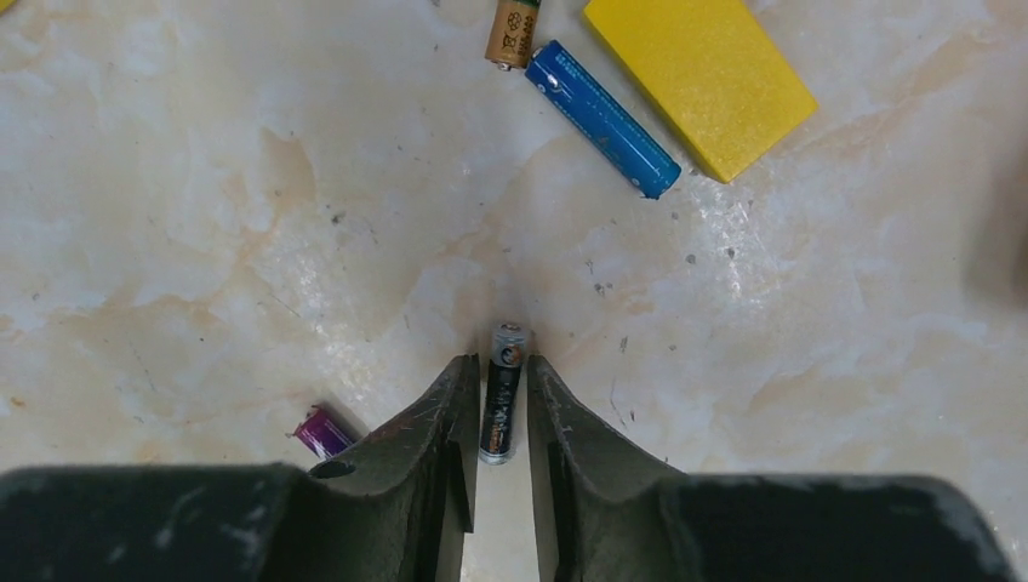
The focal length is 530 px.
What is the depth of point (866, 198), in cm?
12.9
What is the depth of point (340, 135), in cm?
13.3
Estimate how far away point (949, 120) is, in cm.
12.1
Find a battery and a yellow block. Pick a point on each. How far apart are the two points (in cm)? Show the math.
Battery: at (554, 72), depth ≈ 11.7 cm
Yellow block: at (701, 57), depth ≈ 11.0 cm
Offset across the image ≈ 3.0 cm
Depth offset = 11.7 - 11.0 = 0.7 cm
Straight-line distance = √(offset across the image² + depth offset²) = √(3.0² + 0.7²) = 3.1 cm
